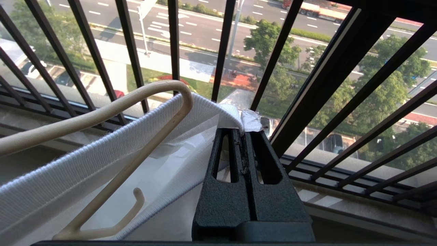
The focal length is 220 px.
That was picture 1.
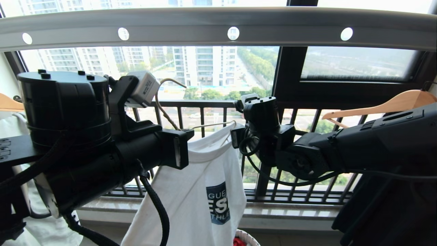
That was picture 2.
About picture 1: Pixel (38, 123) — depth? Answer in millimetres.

904

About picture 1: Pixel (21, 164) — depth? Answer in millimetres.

1033

